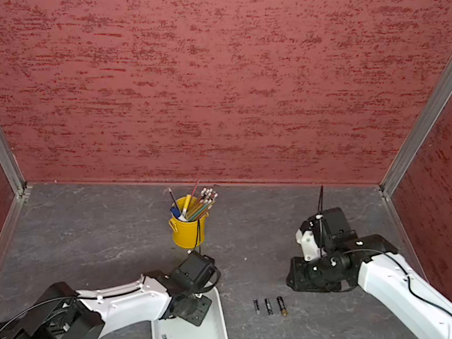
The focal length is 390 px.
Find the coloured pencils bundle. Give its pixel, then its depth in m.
(194, 206), 1.006 m
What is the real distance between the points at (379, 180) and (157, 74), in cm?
80.1
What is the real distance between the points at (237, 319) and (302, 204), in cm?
44.3
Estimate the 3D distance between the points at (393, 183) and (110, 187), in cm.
90.7
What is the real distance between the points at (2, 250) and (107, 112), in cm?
49.6
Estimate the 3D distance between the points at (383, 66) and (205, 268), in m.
0.692
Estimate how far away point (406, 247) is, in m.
1.146
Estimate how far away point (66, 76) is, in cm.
98.0
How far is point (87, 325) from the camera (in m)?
0.481
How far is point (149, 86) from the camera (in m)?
0.997
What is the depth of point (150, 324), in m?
0.866
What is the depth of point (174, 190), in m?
1.240
